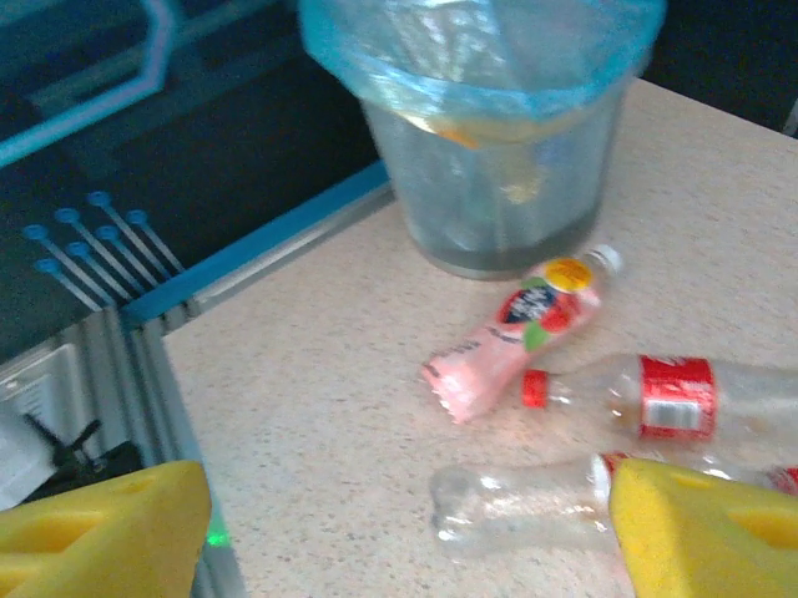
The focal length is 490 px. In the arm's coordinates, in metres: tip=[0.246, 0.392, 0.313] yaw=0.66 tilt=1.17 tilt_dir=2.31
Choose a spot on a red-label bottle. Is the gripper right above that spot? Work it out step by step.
Red-label bottle: pixel (661, 399)
Where the gripper would land: below the image
Error right in the image ≈ 0.132 m
Error up in the image ≈ 0.132 m
Image right, in the arm's axes = (cos(yaw), sin(yaw)) = (cos(0.66), sin(0.66)) = (0.790, 0.613)
Image up, in the arm's axes = (-sin(yaw), cos(yaw)) = (-0.613, 0.790)
Move = error right × image right + error up × image up = 0.132 × (0.790, 0.613) + 0.132 × (-0.613, 0.790) = (0.023, 0.185) m
Target = tip + move = (0.246, 0.392) + (0.023, 0.185) = (0.269, 0.577) m
Length of the move = √(0.023² + 0.185²) = 0.186 m
Lined up (within 0.02 m)? 0.186 ≥ 0.02, so no
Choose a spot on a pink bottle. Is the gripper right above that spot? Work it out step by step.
Pink bottle: pixel (516, 329)
Where the gripper would land: below the image
Error right in the image ≈ 0.044 m
Error up in the image ≈ 0.204 m
Image right, in the arm's axes = (cos(yaw), sin(yaw)) = (cos(0.66), sin(0.66)) = (0.790, 0.613)
Image up, in the arm's axes = (-sin(yaw), cos(yaw)) = (-0.613, 0.790)
Move = error right × image right + error up × image up = 0.044 × (0.790, 0.613) + 0.204 × (-0.613, 0.790) = (-0.090, 0.188) m
Target = tip + move = (0.246, 0.392) + (-0.090, 0.188) = (0.156, 0.580) m
Length of the move = √((-0.090)² + 0.188²) = 0.208 m
Lined up (within 0.02 m)? 0.208 ≥ 0.02, so no
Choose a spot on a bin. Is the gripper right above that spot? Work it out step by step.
Bin: pixel (499, 187)
Where the gripper would land: below the image
Error right in the image ≈ 0.047 m
Error up in the image ≈ 0.295 m
Image right, in the arm's axes = (cos(yaw), sin(yaw)) = (cos(0.66), sin(0.66)) = (0.790, 0.613)
Image up, in the arm's axes = (-sin(yaw), cos(yaw)) = (-0.613, 0.790)
Move = error right × image right + error up × image up = 0.047 × (0.790, 0.613) + 0.295 × (-0.613, 0.790) = (-0.144, 0.262) m
Target = tip + move = (0.246, 0.392) + (-0.144, 0.262) = (0.102, 0.654) m
Length of the move = √((-0.144)² + 0.262²) = 0.299 m
Lined up (within 0.02 m)? 0.299 ≥ 0.02, so no
